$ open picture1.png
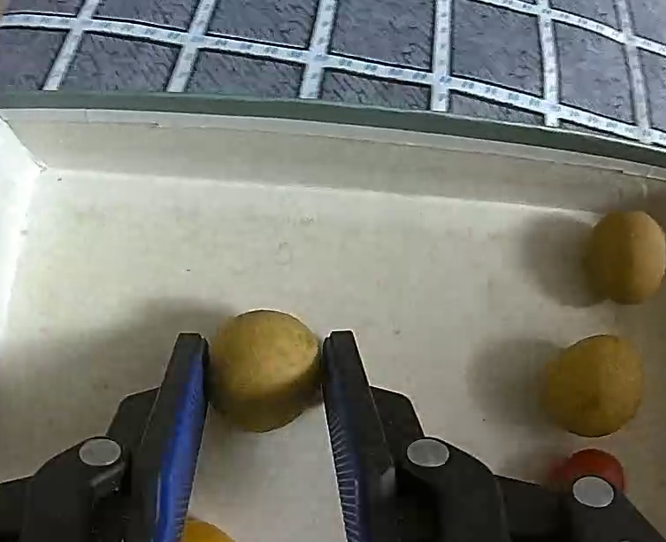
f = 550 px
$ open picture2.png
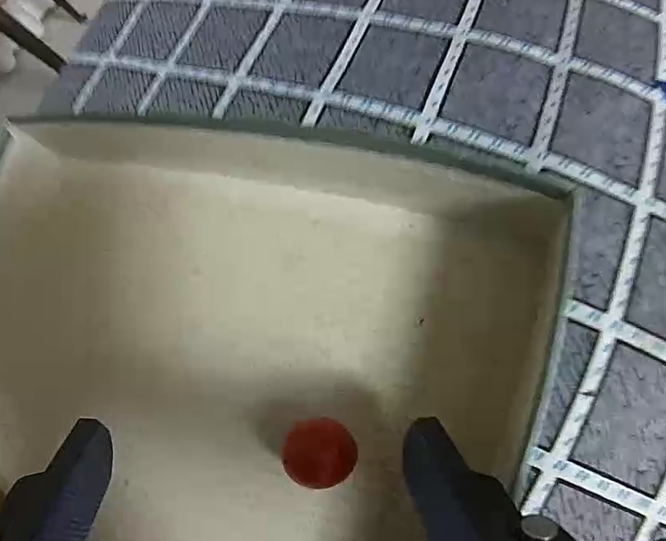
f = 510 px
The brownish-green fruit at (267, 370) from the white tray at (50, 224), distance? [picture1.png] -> ~74 mm
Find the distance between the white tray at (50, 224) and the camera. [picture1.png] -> It's roughly 133 mm from the lens.
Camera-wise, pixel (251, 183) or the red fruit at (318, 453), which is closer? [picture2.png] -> Looks like the red fruit at (318, 453).
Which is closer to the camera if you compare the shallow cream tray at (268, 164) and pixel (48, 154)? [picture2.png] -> Closer: the shallow cream tray at (268, 164)
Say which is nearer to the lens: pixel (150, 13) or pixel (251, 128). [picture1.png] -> Pretty sure it's pixel (251, 128).
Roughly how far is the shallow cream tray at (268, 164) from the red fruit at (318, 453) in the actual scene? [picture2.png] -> Best guess: 88 mm.
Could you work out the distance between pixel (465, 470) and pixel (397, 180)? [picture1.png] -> Around 81 mm, point to point.
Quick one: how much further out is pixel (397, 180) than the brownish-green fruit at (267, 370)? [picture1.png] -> Roughly 29 mm farther from the camera.
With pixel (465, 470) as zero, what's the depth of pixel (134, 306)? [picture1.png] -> It's 51 mm farther away.
